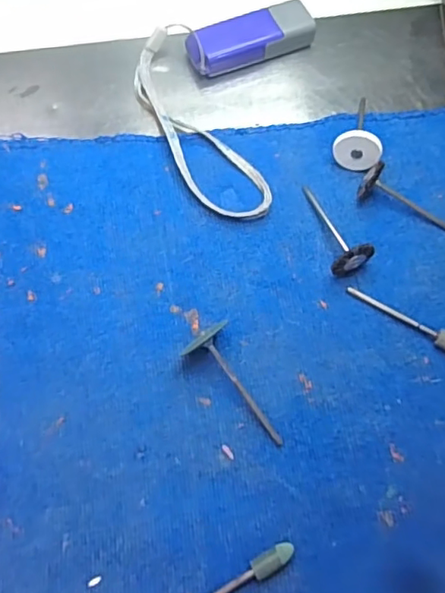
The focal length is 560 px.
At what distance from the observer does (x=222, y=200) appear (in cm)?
23.7

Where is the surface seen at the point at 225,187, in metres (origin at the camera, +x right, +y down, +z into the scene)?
(0.001, -0.048, 0.238)

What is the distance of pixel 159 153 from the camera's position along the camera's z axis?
0.24m

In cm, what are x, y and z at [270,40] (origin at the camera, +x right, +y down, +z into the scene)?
(2.3, -12.1, 24.8)

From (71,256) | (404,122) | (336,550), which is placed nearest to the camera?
(336,550)

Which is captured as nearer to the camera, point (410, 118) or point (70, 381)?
point (70, 381)

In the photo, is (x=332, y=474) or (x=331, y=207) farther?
(x=331, y=207)

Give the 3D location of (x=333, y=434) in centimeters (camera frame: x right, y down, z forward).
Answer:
(4.0, 4.8, 21.3)

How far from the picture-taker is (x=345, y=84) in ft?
0.85

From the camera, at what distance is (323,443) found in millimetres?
212

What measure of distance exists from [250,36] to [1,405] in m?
0.19

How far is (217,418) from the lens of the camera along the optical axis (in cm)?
21.3

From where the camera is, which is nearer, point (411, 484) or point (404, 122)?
point (411, 484)

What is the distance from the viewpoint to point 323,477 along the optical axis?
0.686 feet

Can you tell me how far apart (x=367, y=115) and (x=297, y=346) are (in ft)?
0.38

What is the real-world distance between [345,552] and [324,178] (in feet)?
0.46

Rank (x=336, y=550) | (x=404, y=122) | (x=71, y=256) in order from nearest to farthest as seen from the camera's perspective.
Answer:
(x=336, y=550) → (x=71, y=256) → (x=404, y=122)

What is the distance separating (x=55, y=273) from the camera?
0.737 ft

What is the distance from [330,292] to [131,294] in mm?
79

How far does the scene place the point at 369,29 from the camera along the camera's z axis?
271 mm

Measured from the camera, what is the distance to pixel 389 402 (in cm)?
21.7

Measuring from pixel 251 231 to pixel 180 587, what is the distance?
0.419 feet

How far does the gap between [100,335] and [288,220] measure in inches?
3.55
